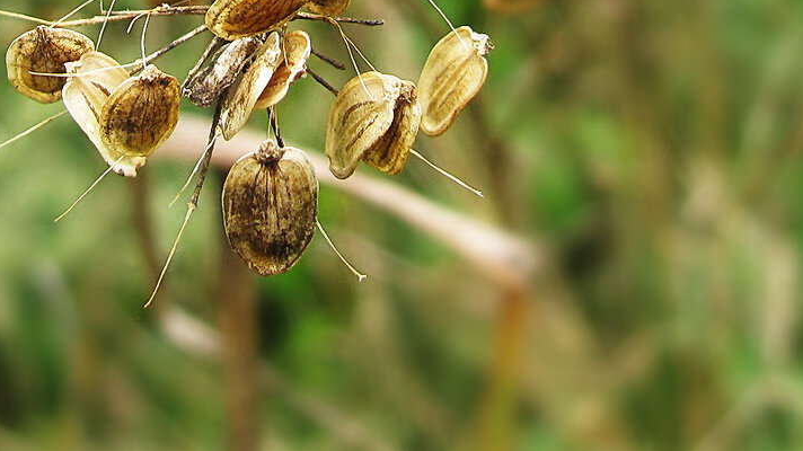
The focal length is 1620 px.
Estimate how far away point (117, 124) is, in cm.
11.0
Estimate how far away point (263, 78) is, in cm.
10.6
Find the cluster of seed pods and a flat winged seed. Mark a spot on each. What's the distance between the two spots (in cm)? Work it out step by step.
Cluster of seed pods: pixel (255, 87), depth ≈ 10.5 cm
Flat winged seed: pixel (271, 208), depth ≈ 11.0 cm
Difference across the image ≈ 0.8 cm
Depth difference = 11.0 - 10.5 = 0.5 cm
Distance = √(difference across the image² + depth difference²) = √(0.8² + 0.5²) = 0.9 cm
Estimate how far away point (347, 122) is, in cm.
11.3
